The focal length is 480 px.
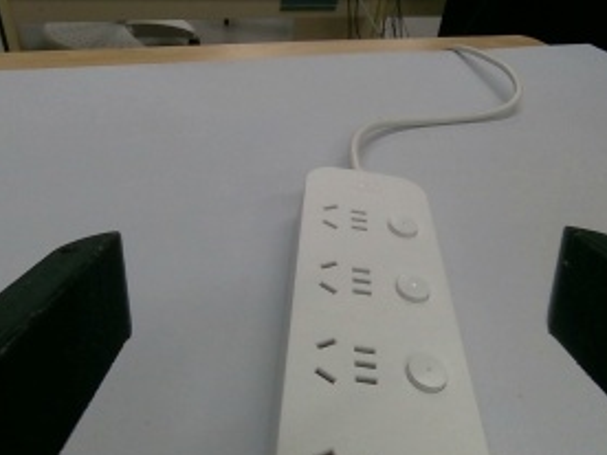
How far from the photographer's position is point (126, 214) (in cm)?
26.1

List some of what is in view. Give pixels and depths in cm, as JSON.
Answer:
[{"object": "power strip", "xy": [372, 330], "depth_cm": 18.5}]

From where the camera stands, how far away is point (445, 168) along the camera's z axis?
0.350 m

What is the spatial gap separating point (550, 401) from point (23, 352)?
0.697ft

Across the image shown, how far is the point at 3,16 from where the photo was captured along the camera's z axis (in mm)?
1226

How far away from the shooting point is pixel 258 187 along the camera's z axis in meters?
0.298

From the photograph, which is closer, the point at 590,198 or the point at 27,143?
the point at 27,143

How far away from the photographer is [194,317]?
21.4 cm

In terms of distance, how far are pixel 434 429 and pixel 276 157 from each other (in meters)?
0.215

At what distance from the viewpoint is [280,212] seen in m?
0.283

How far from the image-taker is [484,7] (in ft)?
4.745

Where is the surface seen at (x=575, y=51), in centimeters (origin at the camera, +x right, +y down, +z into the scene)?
(35.7, -23.2, 63.2)

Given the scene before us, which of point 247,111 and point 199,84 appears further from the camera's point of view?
point 199,84

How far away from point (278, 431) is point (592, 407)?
0.145 m

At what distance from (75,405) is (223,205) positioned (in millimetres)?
207

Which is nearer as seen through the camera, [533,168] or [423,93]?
[533,168]

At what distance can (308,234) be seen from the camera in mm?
223

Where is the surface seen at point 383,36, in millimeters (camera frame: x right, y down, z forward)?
(293, -702, 1749)
